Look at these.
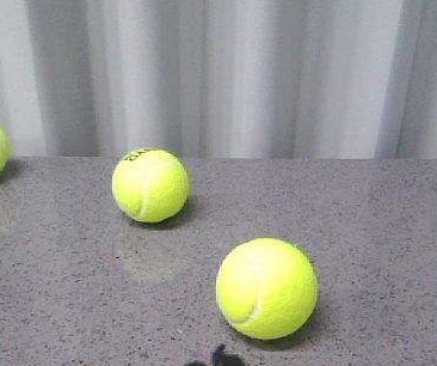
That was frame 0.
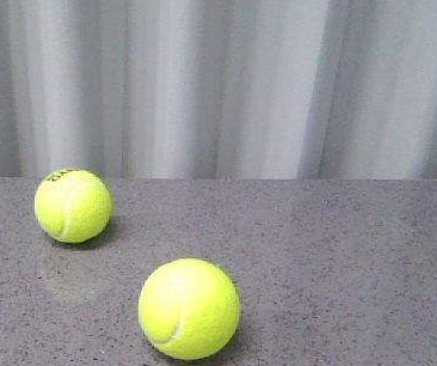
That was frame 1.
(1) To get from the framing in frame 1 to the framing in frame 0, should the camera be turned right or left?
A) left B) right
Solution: A
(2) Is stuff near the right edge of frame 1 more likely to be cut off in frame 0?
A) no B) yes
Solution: B
